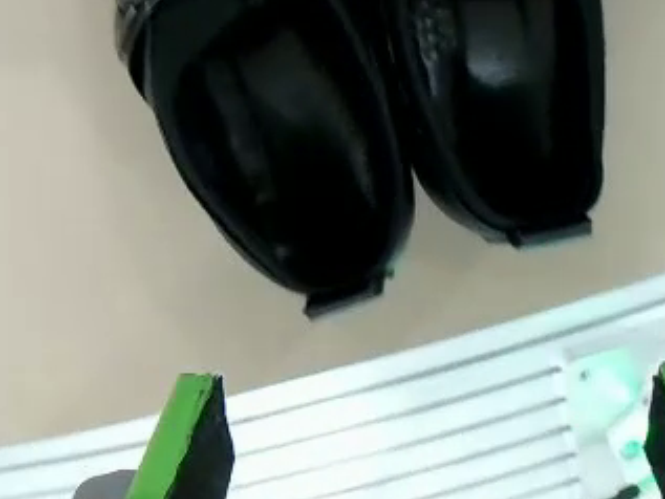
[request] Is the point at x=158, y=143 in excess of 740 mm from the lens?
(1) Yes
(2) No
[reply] (2)
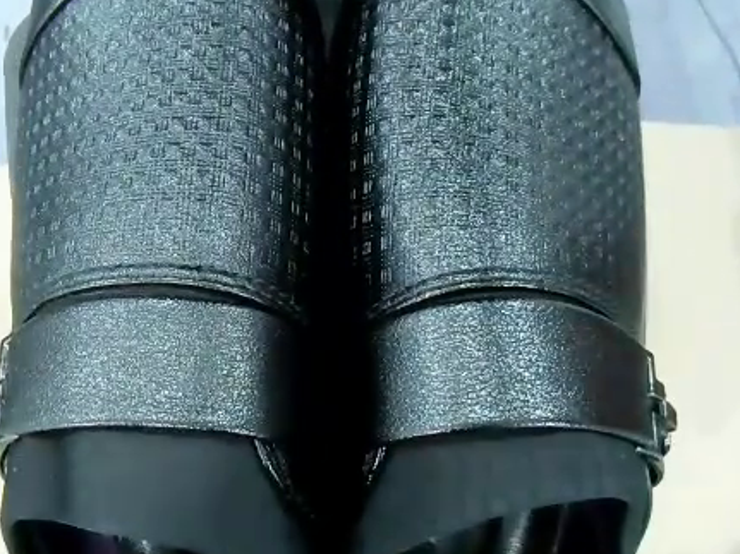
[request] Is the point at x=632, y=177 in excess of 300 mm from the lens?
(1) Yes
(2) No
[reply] (2)
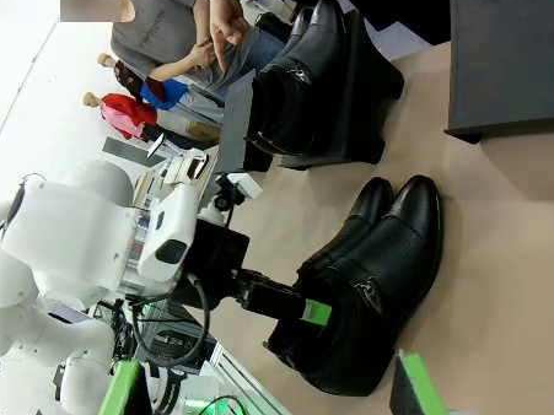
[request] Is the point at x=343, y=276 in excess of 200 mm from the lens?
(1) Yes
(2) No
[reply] (1)
